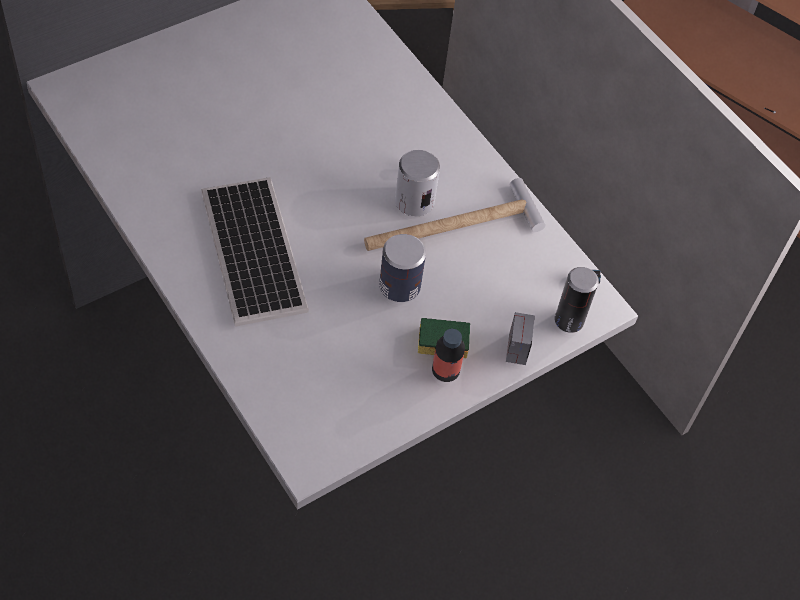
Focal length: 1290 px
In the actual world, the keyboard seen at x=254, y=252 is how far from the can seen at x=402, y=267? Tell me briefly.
Estimated: 29 cm.
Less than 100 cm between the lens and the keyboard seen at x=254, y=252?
No.
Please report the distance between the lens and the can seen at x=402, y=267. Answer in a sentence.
I'd estimate 218 cm.
